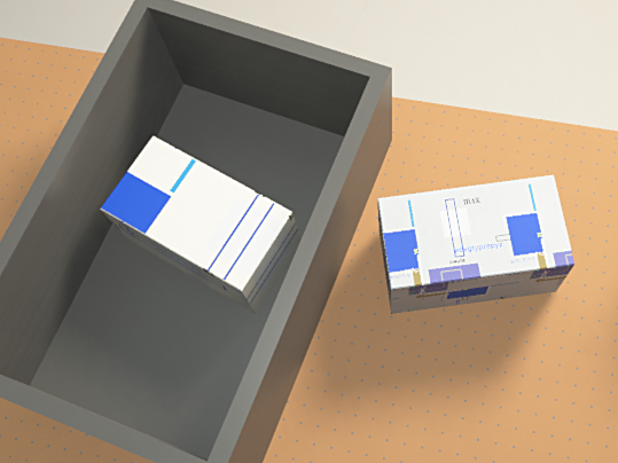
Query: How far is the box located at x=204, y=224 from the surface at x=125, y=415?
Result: 6.2 inches
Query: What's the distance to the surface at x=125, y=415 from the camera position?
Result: 25.3 inches
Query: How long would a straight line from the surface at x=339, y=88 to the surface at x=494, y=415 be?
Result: 10.5 inches
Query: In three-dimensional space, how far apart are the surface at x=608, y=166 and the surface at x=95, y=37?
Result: 57.1 inches
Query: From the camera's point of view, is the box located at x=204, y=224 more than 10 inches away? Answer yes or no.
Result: yes
